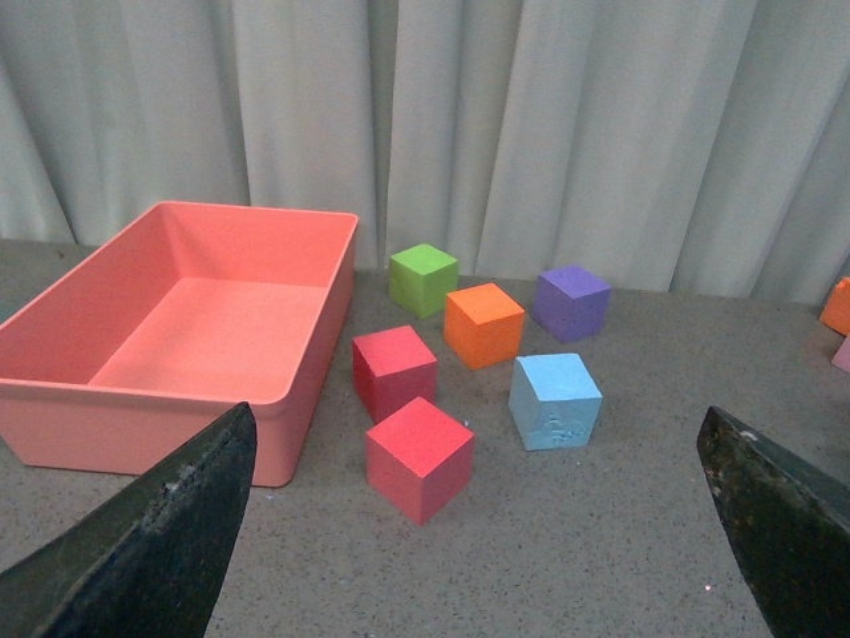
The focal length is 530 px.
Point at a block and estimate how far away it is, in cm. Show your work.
Pixel: (417, 448)
Opposite edges: (378, 422), (460, 491)
Apparent span = √((460 - 378)² + (491 - 422)²) = 107 px
Real span ≈ 8.5 cm
Distance = focal length × real span / apparent span = 530 × 8.5 / 107 = 42.1 cm
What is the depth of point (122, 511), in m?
0.069
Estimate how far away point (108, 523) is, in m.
0.067
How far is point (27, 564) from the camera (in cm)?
6.2
